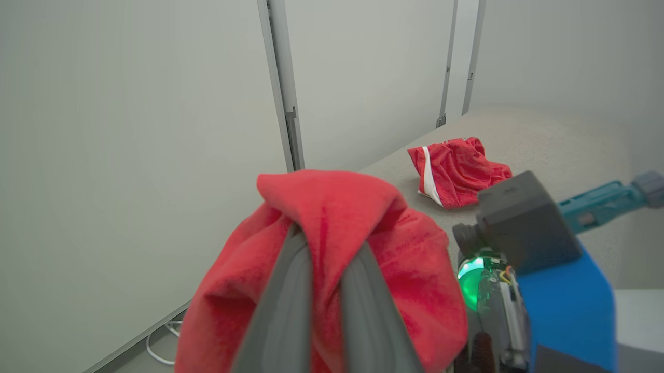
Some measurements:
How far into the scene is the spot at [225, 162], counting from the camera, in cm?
Roughly 66.4 centimeters from the viewpoint.
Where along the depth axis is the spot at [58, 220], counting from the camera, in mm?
It's 454 millimeters away.
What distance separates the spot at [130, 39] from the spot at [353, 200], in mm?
About 589 millimeters, straight-line.
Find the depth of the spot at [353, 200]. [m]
I'd say 0.085 meters.
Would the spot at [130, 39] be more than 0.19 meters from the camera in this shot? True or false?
True.
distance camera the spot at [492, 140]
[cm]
I'd estimate 76.0 centimeters.
